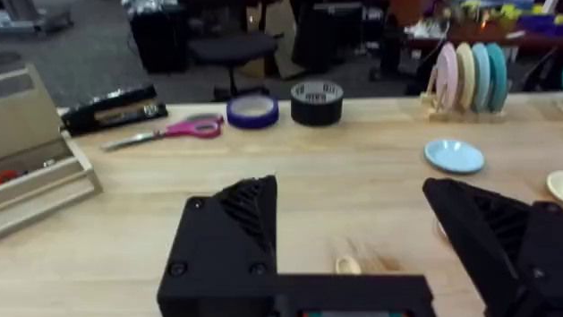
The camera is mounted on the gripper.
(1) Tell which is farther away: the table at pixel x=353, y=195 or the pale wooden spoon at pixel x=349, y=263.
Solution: table
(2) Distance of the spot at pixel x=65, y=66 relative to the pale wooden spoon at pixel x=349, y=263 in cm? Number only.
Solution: 406.7
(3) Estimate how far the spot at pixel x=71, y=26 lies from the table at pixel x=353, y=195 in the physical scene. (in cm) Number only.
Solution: 590.1
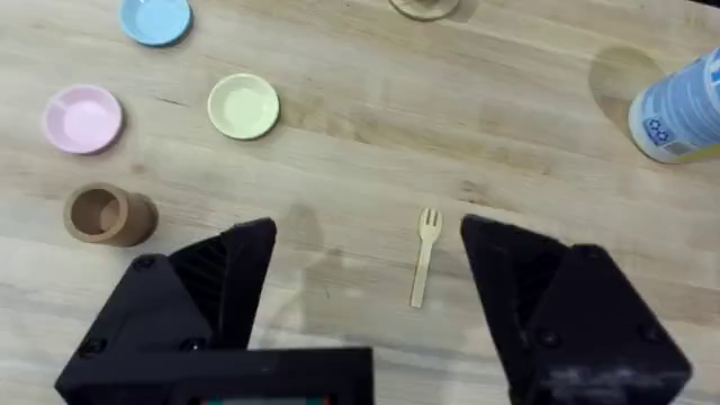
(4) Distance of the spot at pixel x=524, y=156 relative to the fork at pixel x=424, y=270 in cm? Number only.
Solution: 19.2
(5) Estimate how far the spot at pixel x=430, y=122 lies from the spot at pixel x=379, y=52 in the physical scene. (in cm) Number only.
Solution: 10.9
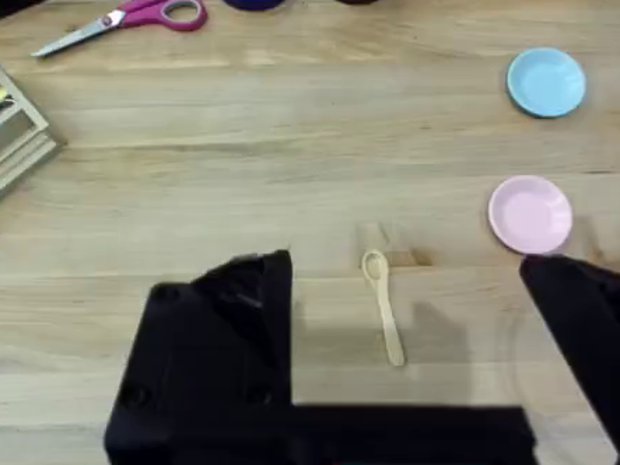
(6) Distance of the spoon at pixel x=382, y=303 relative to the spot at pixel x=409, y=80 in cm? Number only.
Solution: 24.1
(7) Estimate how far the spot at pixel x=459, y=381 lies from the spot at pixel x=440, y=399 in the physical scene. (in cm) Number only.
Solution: 2.5
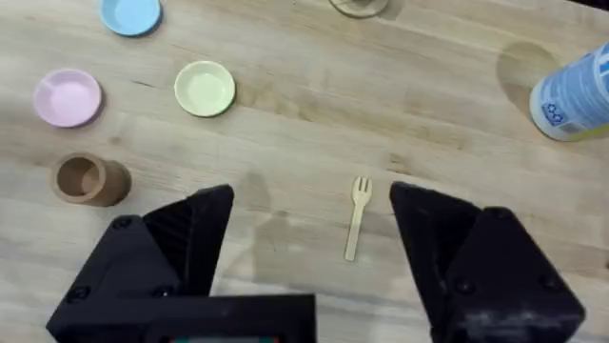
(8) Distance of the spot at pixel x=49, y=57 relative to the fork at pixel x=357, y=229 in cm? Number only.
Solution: 46.9
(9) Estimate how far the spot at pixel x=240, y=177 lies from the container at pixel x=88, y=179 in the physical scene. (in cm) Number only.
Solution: 18.0
